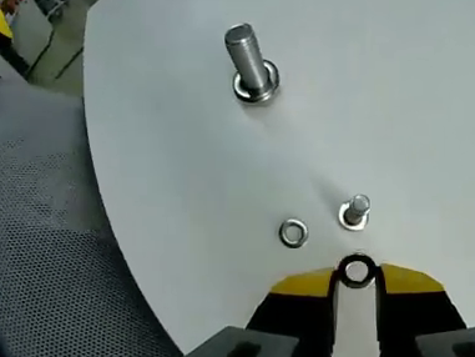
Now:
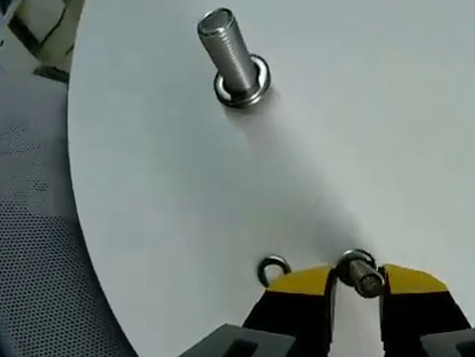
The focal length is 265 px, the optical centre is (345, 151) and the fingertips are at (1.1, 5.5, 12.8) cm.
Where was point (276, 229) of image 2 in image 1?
[292, 214]
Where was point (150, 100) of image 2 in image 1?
[170, 103]
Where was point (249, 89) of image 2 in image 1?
[262, 87]
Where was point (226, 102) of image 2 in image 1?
[243, 99]
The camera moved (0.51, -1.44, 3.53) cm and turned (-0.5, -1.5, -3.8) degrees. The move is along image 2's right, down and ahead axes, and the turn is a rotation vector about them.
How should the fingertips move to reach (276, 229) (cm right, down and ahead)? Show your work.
Same point in image 1: (292, 214)
Lens distortion: too large to triangulate
Depth by eye ≈ 13.5 cm
Right of the camera ≈ -3.8 cm
Down from the camera ≈ 4.2 cm
From the fingertips = (right, down, depth) − fingertips = (-3.8, 4.2, 13.5) − (1.1, 5.5, 12.8) = (-4.9, -1.3, 0.7) cm
Between the fingers? maybe
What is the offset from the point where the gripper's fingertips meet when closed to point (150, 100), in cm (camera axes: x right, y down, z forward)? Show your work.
Same point in image 1: (170, 103)
Lens distortion: too large to triangulate
Depth by eye ≈ 15.5 cm
Right of the camera ≈ -14.6 cm
Down from the camera ≈ -3.8 cm
From the fingertips = (right, down, depth) − fingertips = (-14.6, -3.8, 15.5) − (1.1, 5.5, 12.8) = (-15.7, -9.3, 2.7) cm
Between the fingers? no
